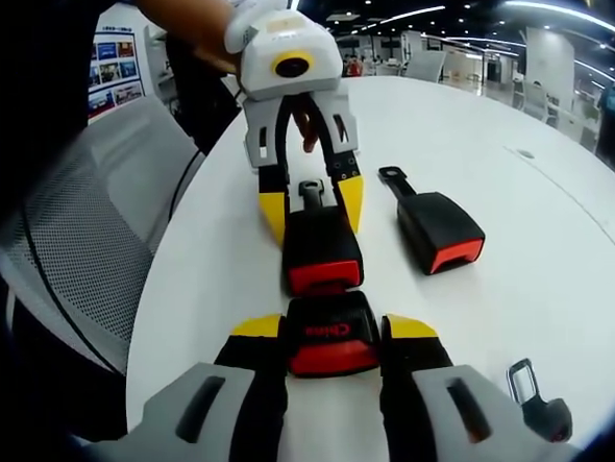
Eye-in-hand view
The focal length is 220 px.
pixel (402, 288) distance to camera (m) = 0.144
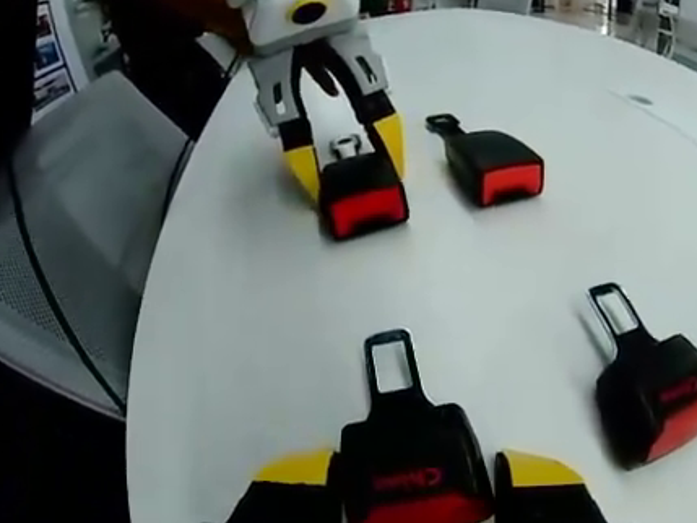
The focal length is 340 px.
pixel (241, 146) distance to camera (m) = 0.417
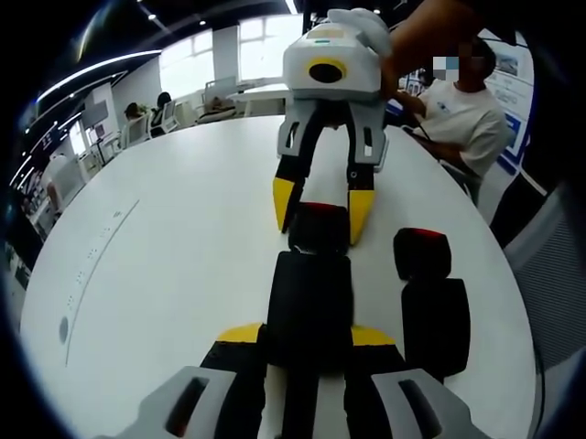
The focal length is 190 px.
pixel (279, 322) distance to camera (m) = 0.097
